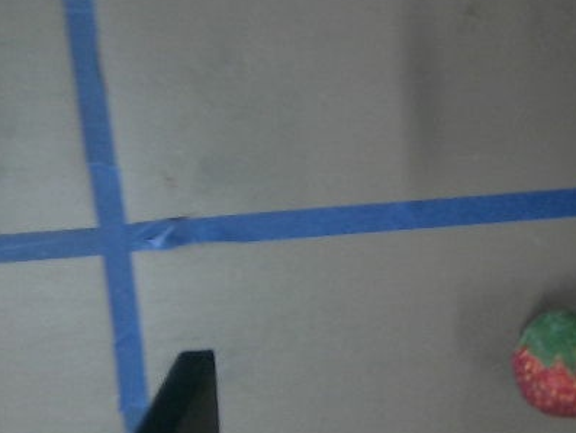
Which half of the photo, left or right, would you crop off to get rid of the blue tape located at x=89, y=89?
left
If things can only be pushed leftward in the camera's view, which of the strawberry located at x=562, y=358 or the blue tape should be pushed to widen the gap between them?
the blue tape
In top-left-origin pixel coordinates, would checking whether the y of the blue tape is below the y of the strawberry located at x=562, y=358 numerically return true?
yes
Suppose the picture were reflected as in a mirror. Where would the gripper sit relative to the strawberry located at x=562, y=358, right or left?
right
